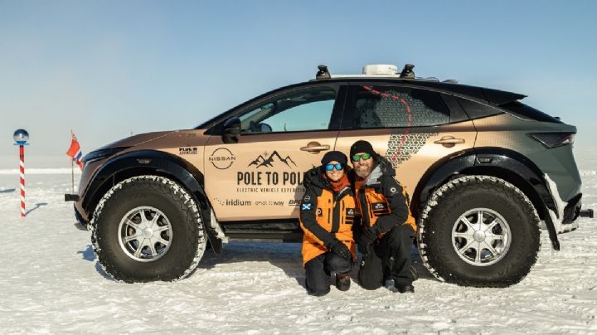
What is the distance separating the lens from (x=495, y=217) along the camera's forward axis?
12.8ft

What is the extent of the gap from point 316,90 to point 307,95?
95mm

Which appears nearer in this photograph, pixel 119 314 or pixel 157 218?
pixel 119 314

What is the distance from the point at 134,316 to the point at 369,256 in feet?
6.18

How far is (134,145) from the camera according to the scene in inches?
174

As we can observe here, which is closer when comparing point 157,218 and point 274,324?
point 274,324

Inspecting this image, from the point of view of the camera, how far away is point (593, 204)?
33.2ft

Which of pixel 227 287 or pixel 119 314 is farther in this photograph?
pixel 227 287

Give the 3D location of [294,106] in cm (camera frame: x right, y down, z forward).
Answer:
(-3, -56, 443)

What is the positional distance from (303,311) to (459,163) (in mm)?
1739

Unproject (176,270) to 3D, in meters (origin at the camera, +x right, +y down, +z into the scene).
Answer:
(-1.05, 0.89, 4.18)

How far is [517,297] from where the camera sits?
3.70 m

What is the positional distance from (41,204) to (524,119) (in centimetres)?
1048

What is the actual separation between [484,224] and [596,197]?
9318 millimetres

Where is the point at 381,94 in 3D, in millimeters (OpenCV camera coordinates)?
(729, -648, 4277)

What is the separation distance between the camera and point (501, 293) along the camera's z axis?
12.5ft

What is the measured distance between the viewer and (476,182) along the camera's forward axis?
3.94 metres

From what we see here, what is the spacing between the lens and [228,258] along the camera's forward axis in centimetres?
530

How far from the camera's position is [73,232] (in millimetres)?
7148

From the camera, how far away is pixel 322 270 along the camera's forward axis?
3.89m

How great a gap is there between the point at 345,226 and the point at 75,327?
2122mm
